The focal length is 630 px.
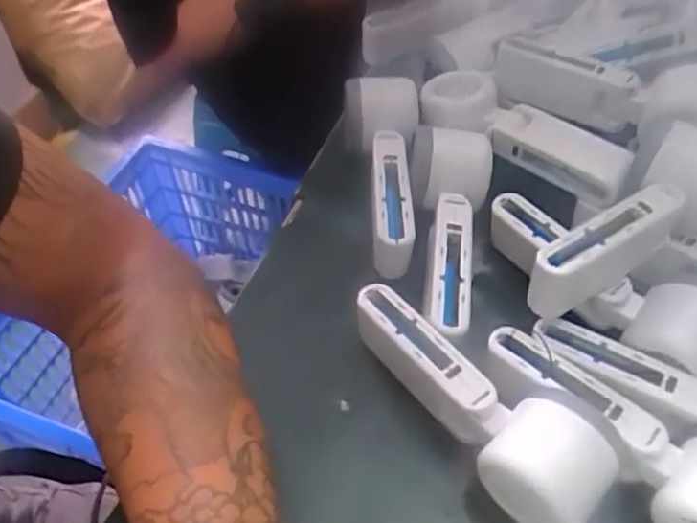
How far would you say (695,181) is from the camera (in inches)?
14.27

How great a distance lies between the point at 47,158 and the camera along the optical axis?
0.319m

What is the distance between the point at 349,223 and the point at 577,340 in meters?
0.184

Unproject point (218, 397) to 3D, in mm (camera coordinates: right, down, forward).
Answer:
(-60, 64, 298)

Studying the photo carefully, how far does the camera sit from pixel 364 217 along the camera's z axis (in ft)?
1.475

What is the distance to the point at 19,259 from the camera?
305mm

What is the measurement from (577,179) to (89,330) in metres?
0.300

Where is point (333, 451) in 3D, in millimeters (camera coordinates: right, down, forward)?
(-8, 106, 351)

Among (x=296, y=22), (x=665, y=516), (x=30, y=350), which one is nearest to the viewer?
(x=665, y=516)

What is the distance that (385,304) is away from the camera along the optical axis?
0.365 m

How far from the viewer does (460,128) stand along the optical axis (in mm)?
430

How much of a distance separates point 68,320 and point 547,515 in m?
0.255

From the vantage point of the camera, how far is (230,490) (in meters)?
0.267

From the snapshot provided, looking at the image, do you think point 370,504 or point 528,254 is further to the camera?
point 528,254

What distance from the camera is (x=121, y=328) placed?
1.033 ft

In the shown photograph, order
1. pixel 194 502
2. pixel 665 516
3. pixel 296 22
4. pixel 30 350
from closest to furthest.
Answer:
pixel 194 502, pixel 665 516, pixel 296 22, pixel 30 350

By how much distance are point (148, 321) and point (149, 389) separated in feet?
0.127

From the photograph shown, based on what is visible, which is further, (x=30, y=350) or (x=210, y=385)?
(x=30, y=350)

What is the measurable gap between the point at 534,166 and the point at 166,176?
0.690 metres

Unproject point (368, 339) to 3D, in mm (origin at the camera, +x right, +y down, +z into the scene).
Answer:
(12, 47, 378)

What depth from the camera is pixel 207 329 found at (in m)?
0.328

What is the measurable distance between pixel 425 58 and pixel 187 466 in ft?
1.077
